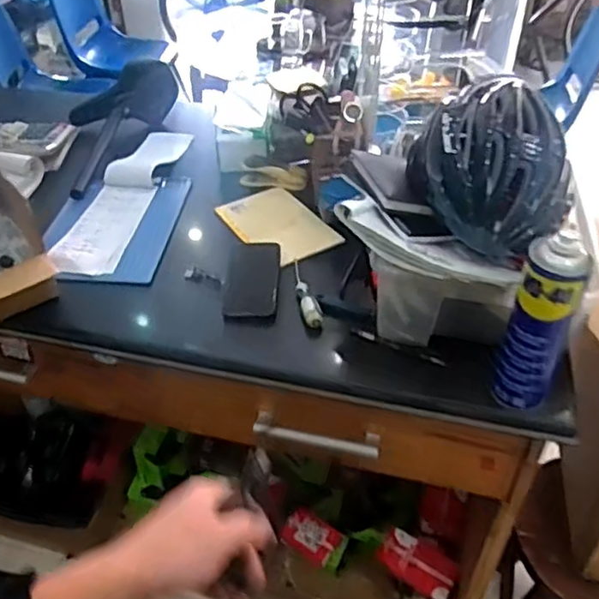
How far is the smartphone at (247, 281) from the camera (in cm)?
98.9
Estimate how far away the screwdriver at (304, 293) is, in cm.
95.1
